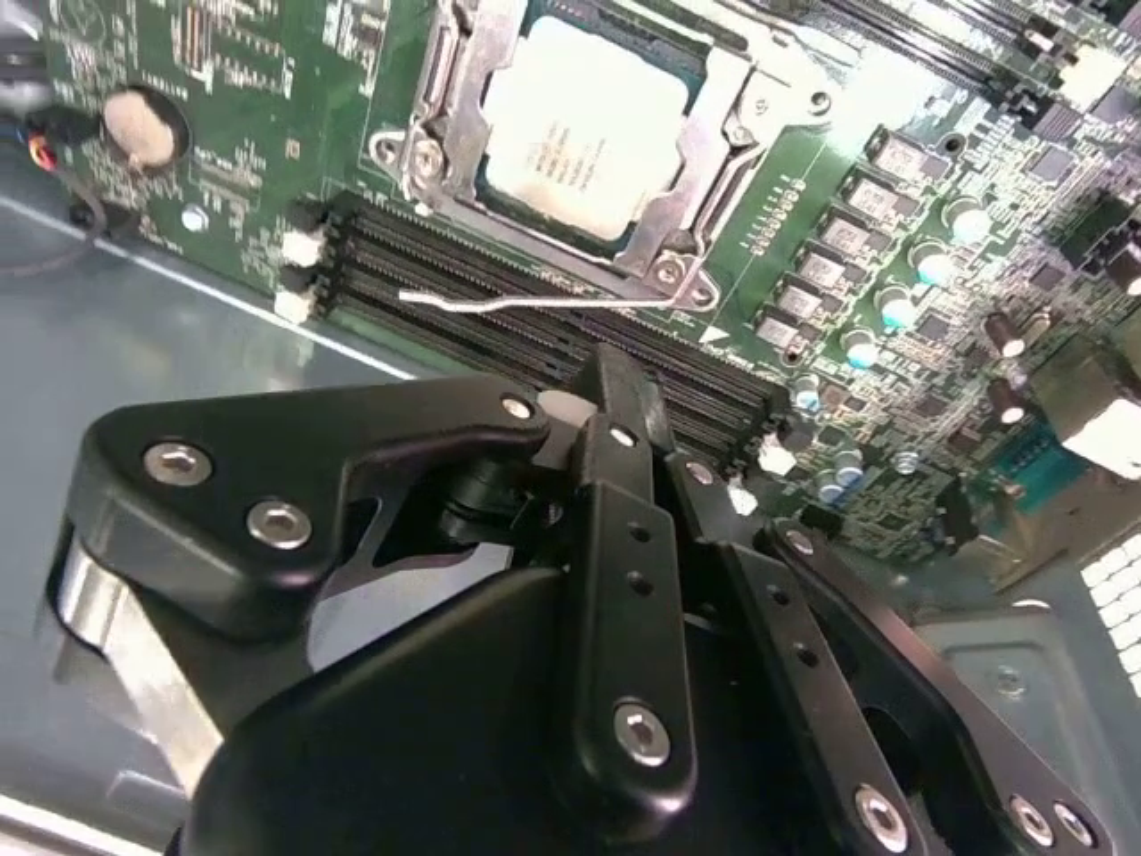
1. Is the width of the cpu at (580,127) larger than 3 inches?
No
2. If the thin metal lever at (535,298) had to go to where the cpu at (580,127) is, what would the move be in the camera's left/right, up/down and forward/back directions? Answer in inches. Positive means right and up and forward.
(0.5, 1.4, -1.5)
